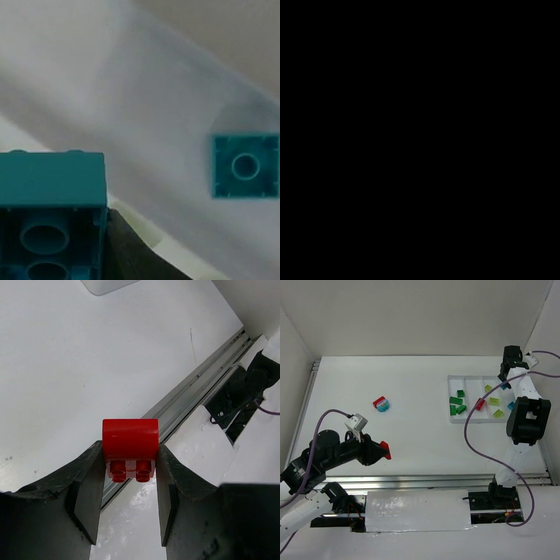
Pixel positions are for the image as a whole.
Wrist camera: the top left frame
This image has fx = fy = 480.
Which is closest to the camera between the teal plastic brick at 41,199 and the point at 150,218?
The teal plastic brick at 41,199 is nearer.
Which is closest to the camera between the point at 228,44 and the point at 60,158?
The point at 60,158 is nearer.
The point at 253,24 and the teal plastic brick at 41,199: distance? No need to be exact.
It comes to 18 cm.
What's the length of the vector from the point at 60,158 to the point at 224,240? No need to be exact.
Approximately 16 cm.
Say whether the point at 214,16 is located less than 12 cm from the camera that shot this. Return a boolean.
false
